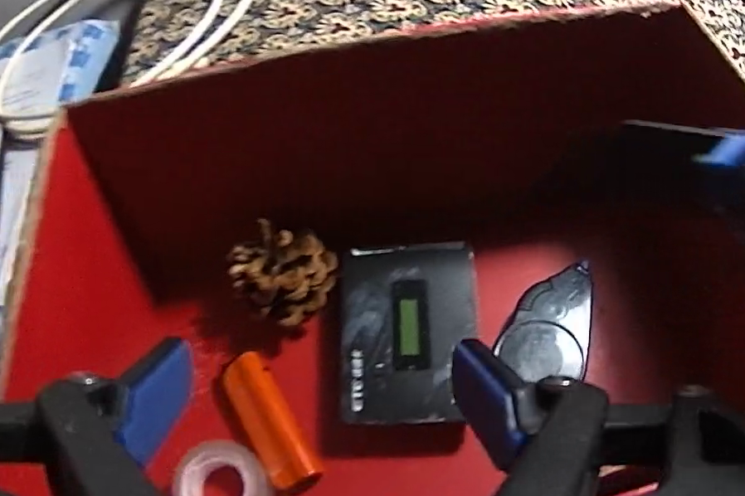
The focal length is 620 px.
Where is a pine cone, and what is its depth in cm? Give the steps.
Location: (283, 271)
Endpoints: (251, 241), (321, 308)
Size in pixels = sqrt((321 - 251)^2 + (308 - 241)^2) = 97 px
Actual size: about 4.7 cm
Depth = focal length * actual size / size in pixels = 620 * 4.7 / 97 = 30.0 cm
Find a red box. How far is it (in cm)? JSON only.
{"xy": [421, 137], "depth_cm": 28.2}
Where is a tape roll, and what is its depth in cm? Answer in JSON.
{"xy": [205, 459], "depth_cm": 25.9}
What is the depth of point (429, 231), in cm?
32.3
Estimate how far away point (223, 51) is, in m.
0.454
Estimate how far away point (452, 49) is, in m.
0.249
